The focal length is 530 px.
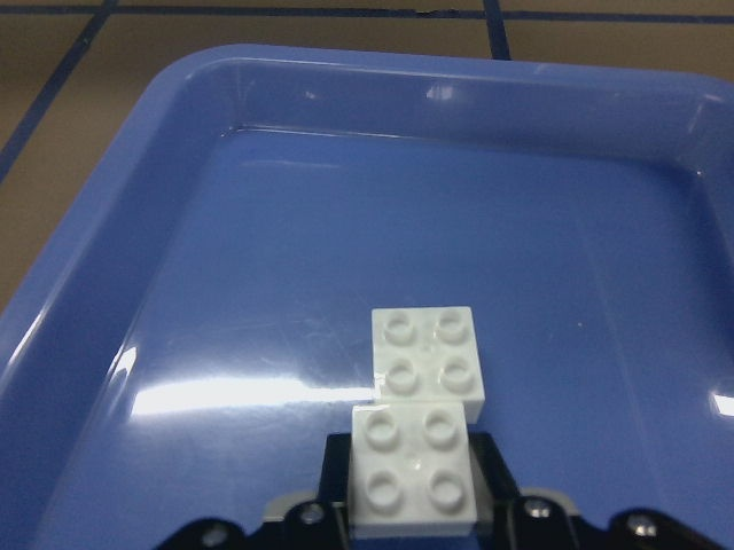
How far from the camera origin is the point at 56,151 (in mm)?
252

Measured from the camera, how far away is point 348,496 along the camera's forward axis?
12.6 cm

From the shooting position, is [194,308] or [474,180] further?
[474,180]

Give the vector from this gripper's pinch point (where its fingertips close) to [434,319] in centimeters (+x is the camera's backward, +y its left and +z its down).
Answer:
(-0.8, -0.9, -4.4)

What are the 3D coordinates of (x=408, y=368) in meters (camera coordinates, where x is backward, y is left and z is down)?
(-0.159, -0.012, 0.028)

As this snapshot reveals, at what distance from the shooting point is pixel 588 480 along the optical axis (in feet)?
0.52

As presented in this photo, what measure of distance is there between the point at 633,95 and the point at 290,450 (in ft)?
0.65

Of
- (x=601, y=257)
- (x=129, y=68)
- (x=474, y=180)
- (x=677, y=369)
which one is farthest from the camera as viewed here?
(x=129, y=68)

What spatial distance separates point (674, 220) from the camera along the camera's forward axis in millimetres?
219

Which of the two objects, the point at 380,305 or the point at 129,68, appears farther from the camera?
the point at 129,68

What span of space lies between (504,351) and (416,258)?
5.0 cm

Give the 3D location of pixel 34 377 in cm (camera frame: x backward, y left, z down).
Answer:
(-15.7, 9.9, 3.0)

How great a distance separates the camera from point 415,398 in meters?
0.15

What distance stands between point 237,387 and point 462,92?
0.15 m

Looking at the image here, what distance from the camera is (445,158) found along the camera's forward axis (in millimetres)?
242

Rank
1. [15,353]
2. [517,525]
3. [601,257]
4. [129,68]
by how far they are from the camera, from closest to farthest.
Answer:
[517,525] < [15,353] < [601,257] < [129,68]

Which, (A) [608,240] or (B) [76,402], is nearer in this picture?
(B) [76,402]

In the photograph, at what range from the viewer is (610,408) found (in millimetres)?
171

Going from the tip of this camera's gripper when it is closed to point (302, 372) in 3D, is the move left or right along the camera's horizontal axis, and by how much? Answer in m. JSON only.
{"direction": "left", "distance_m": 0.034}

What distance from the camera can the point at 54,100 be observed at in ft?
0.91

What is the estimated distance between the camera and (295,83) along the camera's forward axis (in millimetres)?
241

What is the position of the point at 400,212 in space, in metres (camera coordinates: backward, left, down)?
(-0.223, -0.013, -0.026)

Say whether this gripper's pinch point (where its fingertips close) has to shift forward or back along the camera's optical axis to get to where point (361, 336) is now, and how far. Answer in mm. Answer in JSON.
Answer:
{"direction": "forward", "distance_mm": 29}

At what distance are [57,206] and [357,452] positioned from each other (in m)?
0.17

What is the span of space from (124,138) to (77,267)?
0.06 metres

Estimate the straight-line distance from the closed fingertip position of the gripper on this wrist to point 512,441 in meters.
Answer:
0.03

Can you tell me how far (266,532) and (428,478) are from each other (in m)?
0.05
